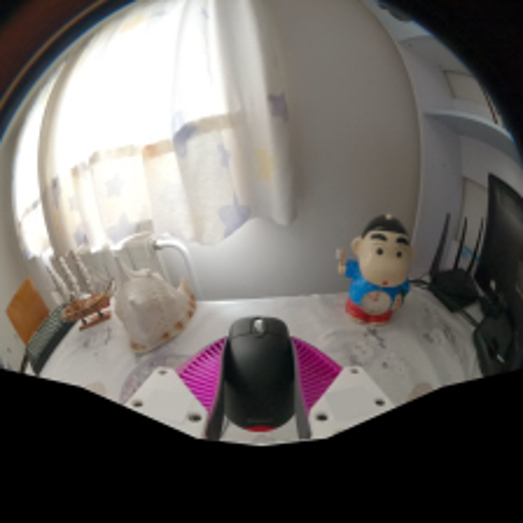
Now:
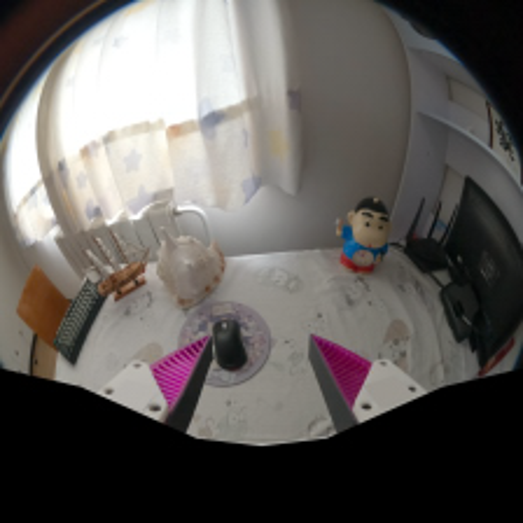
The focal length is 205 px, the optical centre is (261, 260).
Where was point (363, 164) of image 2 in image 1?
[372, 186]
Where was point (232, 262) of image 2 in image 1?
[204, 307]
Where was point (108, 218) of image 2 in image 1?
[92, 246]
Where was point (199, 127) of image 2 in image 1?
[173, 146]
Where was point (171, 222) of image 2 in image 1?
[151, 257]
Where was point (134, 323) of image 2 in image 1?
[89, 357]
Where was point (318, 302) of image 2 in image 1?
hidden
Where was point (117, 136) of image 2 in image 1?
[101, 158]
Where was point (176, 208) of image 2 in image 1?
[156, 242]
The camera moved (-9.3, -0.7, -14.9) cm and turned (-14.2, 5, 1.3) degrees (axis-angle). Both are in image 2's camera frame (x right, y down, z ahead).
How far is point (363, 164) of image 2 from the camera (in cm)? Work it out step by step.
Same point in image 1: (372, 186)
Lens distortion: too large to triangulate
Estimated depth ≈ 67.0 cm
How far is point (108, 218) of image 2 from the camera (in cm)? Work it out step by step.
Same point in image 1: (92, 246)
Lens distortion: too large to triangulate
Estimated depth ≈ 67.6 cm
